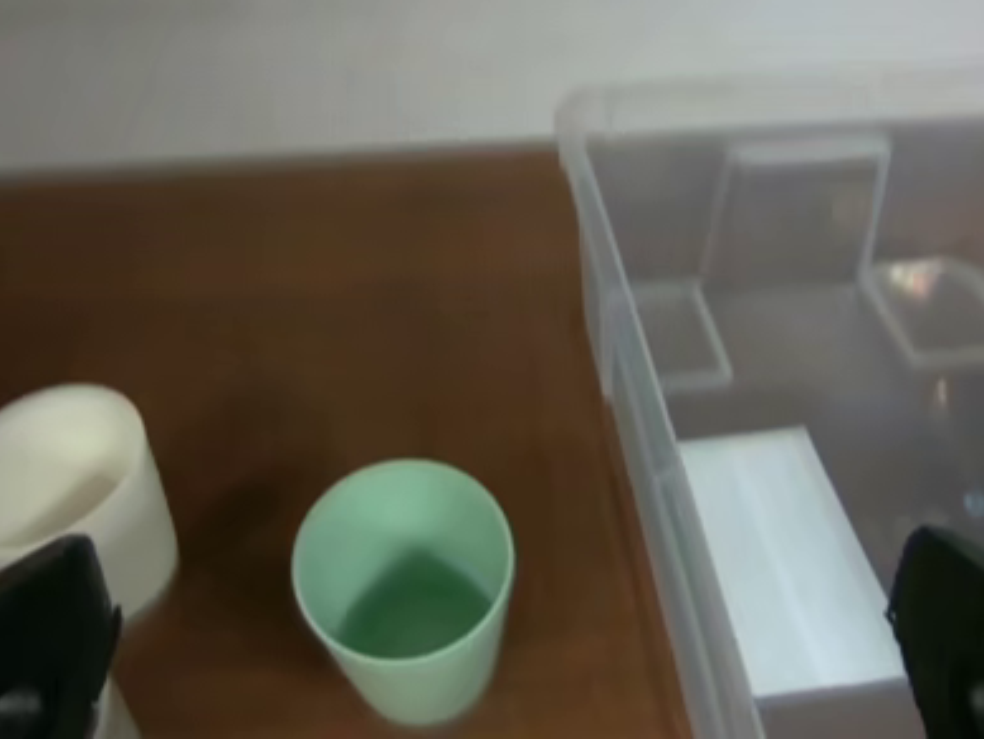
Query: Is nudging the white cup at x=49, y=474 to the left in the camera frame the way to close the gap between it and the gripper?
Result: no
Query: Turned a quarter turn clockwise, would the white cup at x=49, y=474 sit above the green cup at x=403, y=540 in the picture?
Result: yes
